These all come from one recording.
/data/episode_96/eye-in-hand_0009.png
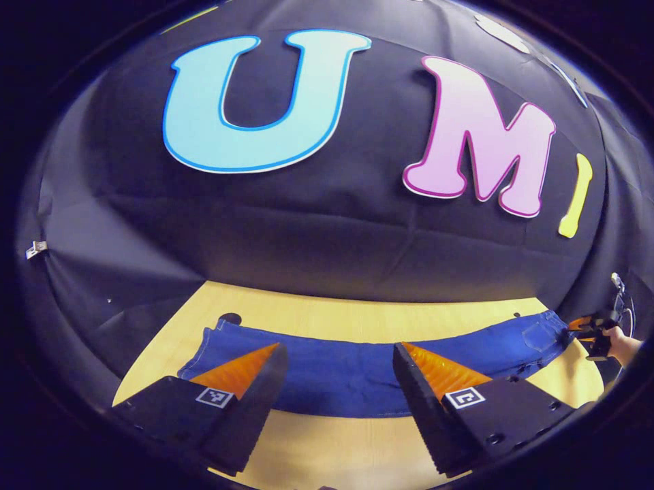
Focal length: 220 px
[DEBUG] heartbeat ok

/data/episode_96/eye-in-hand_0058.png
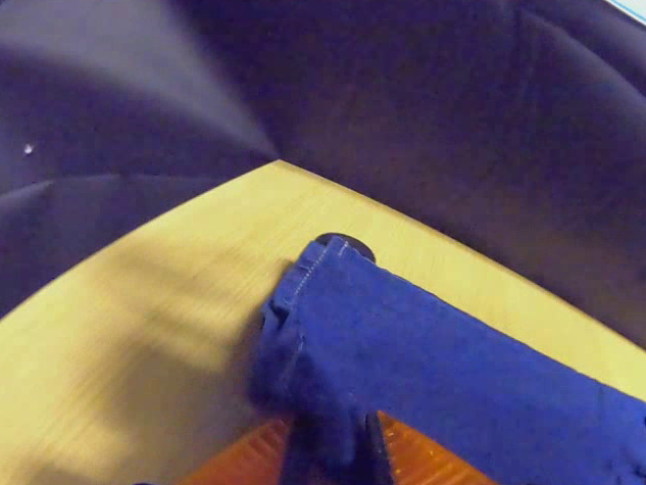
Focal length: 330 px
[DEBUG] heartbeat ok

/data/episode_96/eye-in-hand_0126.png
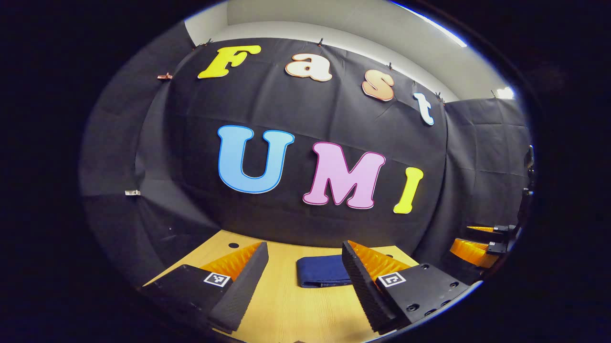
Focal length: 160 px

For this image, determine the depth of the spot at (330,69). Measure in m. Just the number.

0.648

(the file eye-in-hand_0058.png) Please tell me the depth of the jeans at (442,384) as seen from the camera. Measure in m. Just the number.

0.173

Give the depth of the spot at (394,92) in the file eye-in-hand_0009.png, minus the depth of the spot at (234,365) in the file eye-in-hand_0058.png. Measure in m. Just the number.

0.057

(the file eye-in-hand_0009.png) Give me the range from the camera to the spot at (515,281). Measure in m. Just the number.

0.449

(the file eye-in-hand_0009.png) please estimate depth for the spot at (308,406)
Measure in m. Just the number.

0.245

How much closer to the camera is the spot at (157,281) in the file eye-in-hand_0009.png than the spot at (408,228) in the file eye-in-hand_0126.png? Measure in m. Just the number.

0.340

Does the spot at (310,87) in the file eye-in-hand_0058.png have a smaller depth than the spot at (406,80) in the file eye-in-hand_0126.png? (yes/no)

Yes

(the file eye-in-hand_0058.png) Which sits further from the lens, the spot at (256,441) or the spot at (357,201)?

spot at (357,201)

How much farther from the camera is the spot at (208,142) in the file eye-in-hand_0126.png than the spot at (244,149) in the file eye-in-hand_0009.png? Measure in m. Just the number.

0.331

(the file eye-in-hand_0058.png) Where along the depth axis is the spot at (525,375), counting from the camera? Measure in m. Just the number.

0.191

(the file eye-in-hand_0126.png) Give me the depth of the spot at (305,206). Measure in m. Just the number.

0.708

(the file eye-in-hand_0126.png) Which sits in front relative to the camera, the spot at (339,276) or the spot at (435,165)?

spot at (339,276)

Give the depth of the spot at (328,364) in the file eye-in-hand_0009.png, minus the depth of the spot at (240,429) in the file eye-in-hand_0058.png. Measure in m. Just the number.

0.195

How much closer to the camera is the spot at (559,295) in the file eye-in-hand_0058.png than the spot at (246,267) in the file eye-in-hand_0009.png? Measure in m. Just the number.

0.111

